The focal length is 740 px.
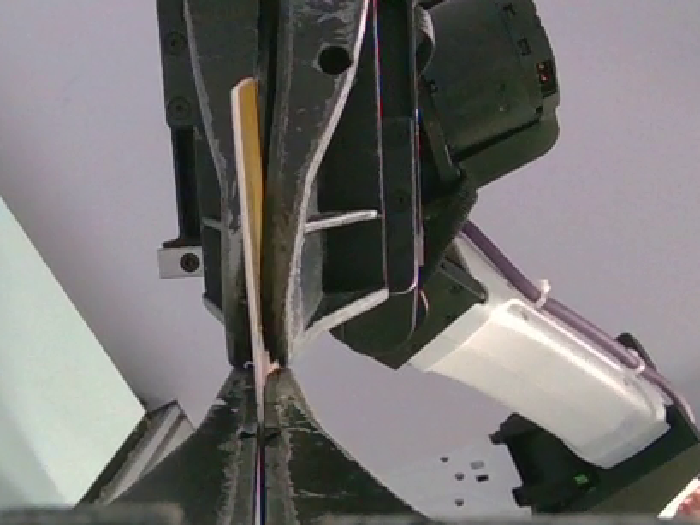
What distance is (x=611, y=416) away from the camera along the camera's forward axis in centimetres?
43.1

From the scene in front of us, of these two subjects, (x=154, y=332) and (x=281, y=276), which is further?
(x=154, y=332)

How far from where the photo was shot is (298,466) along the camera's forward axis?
3.68 inches

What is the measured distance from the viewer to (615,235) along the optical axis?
0.731 metres

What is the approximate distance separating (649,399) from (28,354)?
49.9 centimetres

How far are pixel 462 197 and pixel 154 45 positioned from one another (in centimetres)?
51.6

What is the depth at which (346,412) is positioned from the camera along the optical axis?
0.809 meters

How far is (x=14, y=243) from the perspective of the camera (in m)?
0.696

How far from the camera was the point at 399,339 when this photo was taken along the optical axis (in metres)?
0.316

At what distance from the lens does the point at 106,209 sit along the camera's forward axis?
76.5cm

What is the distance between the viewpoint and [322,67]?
18.1 cm

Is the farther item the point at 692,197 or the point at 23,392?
the point at 692,197

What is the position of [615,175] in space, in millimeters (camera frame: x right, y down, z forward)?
(243, -80, 716)

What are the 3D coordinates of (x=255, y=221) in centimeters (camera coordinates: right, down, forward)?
(-1.9, -0.8, 14.9)

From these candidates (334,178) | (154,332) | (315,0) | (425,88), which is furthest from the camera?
(154,332)

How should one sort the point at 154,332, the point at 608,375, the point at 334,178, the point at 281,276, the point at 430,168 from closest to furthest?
the point at 281,276, the point at 334,178, the point at 430,168, the point at 608,375, the point at 154,332

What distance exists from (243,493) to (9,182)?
2.529 ft

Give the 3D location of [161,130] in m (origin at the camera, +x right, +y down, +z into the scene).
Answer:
(-0.194, -0.135, 0.744)

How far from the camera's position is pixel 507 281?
385mm

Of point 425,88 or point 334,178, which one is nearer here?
point 334,178

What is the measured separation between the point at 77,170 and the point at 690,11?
0.596 metres

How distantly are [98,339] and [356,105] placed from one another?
67.4cm

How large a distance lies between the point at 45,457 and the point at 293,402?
53.9 cm
